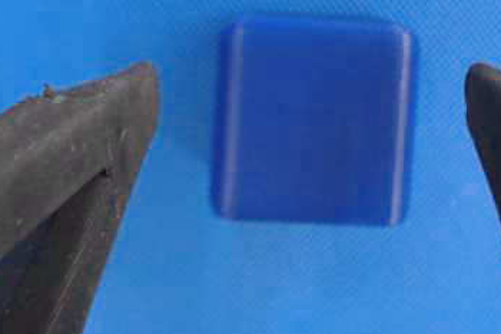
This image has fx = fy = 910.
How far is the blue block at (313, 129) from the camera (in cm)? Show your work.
True size ≈ 3.9 cm
Edge pixels: (309, 220), (319, 19)
Size in the image = √((319 - 309)² + (220 - 19)²) = 201 px
Depth = focal length · true size / size in the image = 910 · 3.9 / 201 = 17.7 cm
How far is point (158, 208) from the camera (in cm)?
21.4
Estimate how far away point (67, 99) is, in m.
0.138
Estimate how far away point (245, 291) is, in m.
0.217
